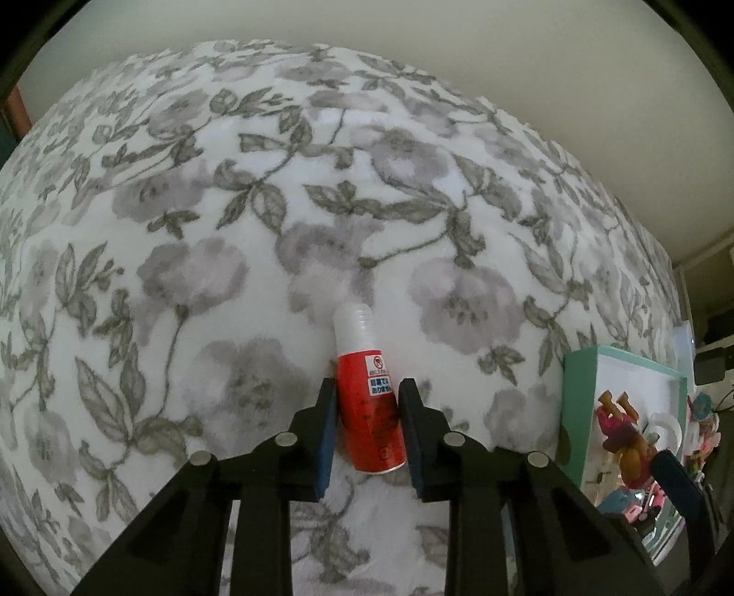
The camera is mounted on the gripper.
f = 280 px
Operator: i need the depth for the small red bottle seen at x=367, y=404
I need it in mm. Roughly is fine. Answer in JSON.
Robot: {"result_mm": 110}
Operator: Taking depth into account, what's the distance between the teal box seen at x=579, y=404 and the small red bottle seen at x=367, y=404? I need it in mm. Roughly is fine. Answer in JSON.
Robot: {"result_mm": 138}
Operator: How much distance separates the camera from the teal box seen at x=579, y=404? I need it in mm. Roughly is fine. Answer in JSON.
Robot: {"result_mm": 134}
